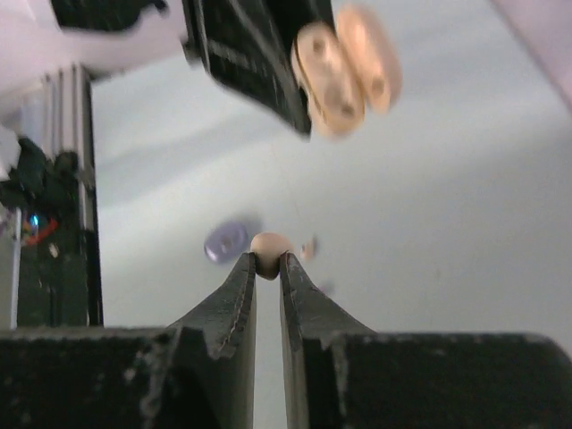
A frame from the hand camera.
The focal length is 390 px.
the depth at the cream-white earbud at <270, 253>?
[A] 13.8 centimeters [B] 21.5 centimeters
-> A
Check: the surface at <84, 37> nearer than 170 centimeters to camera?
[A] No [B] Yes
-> B
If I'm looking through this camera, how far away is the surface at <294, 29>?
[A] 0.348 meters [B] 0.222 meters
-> B
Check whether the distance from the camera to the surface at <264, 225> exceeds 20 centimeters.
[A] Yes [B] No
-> A
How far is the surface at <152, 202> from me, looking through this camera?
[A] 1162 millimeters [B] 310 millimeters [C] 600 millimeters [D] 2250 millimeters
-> C
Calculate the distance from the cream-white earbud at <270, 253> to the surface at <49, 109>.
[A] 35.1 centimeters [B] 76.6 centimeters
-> B
